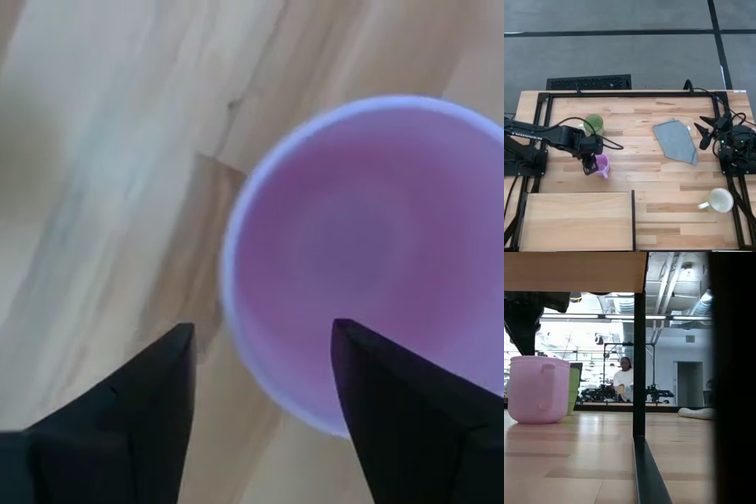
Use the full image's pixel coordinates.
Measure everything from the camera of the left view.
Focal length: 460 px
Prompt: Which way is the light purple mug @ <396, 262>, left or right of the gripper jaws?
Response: Right for the light purple mug @ <396, 262>.

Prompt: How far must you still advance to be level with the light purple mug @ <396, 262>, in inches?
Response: Roughly 3.4 inches.

